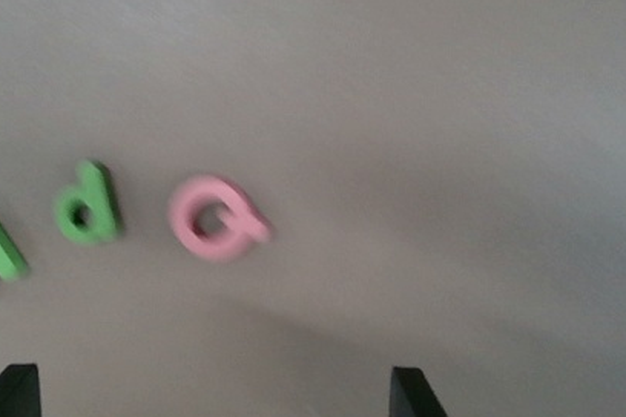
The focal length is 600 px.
Q: In a 1x2 grid whose cells are indexed by increasing x, which cell contains the small green letter at (85, 207), column 1 or column 0?
A: column 0
Q: Which direction, as seen by the camera, would carry the small green letter at (85, 207) toward the pink letter at (244, 229) rather than away from it: left or right?
A: right
